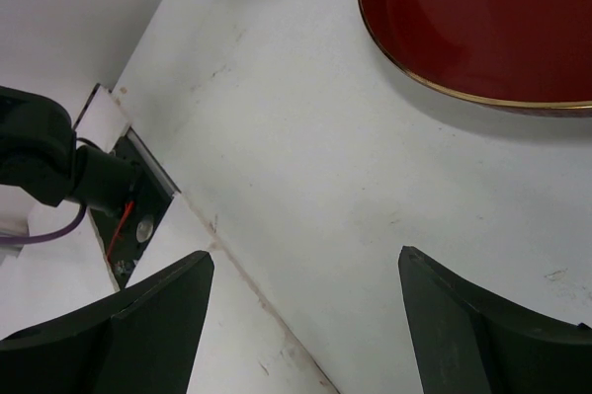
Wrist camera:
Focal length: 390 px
fingertips → the red tray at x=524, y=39: 16 cm
